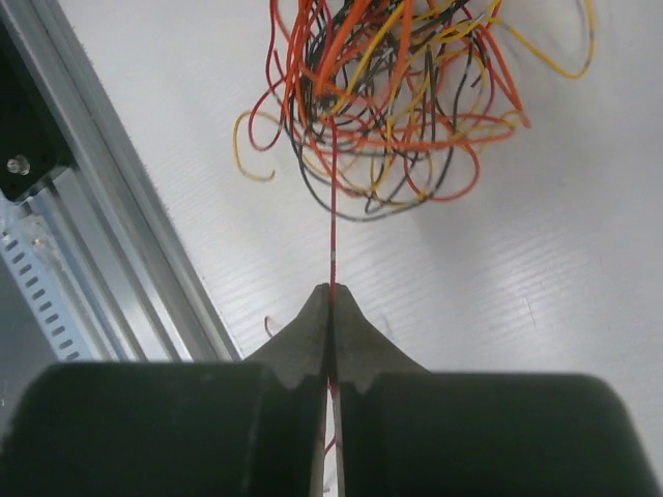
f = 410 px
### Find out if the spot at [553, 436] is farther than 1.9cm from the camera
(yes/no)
Yes.

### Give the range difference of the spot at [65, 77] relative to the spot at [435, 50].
8.0cm.

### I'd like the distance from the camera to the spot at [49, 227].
29.9cm.

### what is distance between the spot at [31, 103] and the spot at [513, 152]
30.2cm.

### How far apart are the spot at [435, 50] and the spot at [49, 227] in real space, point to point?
29.2cm.

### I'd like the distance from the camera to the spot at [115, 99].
25.9cm.

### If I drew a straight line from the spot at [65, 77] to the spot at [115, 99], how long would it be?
4.4cm.

